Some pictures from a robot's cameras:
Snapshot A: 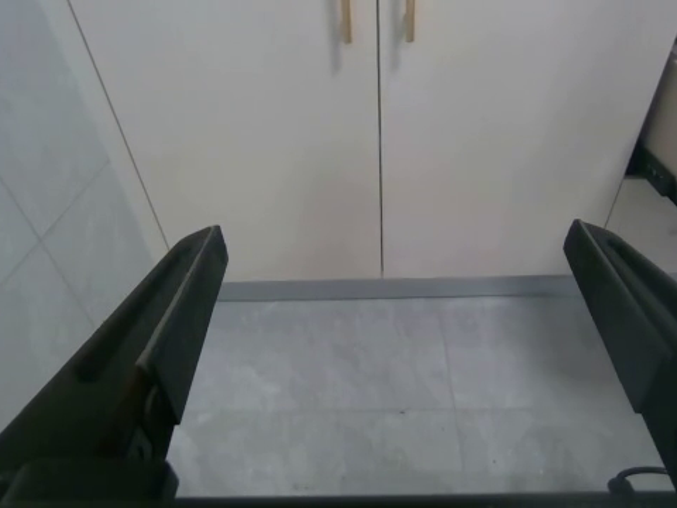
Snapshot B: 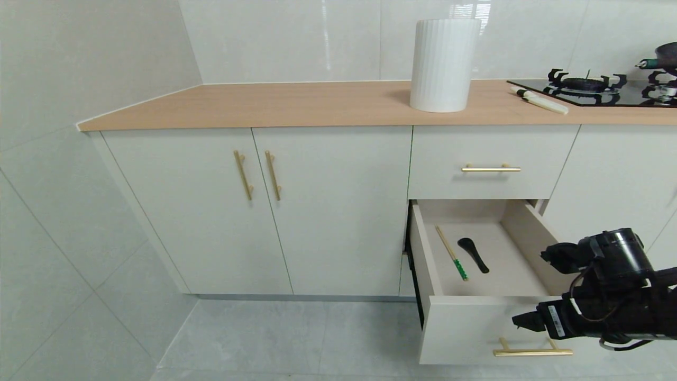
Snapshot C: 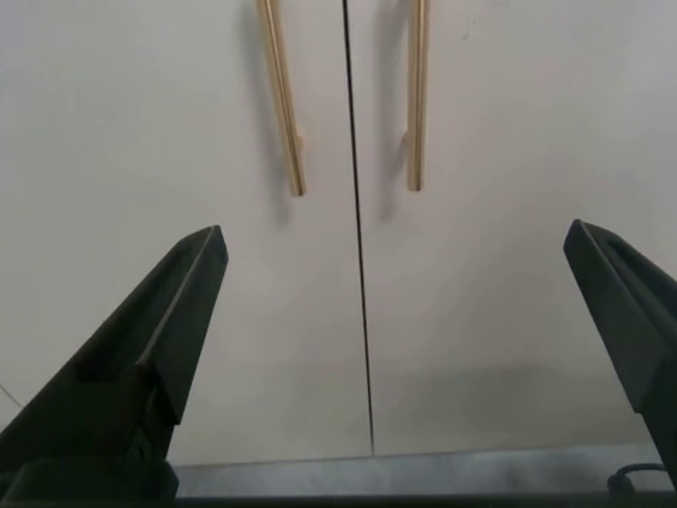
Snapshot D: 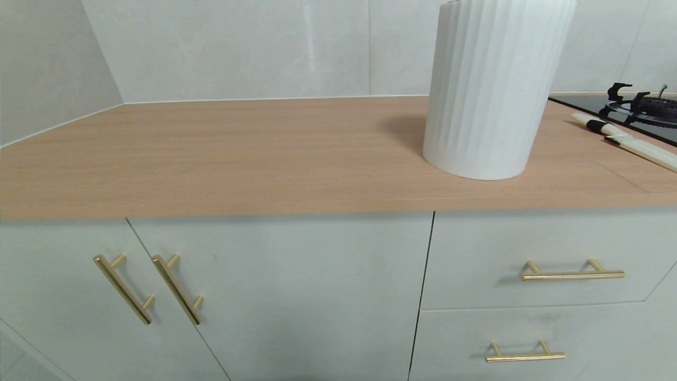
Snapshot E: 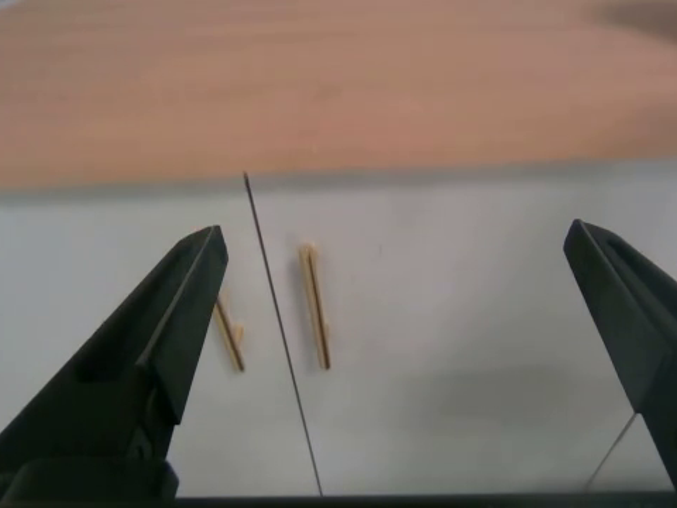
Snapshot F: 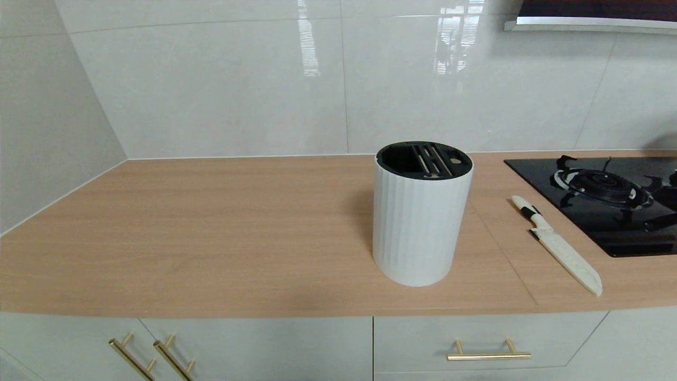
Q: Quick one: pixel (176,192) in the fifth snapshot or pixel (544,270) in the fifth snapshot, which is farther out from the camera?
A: Pixel (544,270) in the fifth snapshot
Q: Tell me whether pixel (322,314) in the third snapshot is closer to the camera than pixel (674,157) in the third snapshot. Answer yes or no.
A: No
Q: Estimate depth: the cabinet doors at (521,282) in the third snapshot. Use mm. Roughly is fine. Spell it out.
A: Three hundred eighty-nine millimetres
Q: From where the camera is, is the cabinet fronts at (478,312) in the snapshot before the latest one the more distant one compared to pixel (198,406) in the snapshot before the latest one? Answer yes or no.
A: No
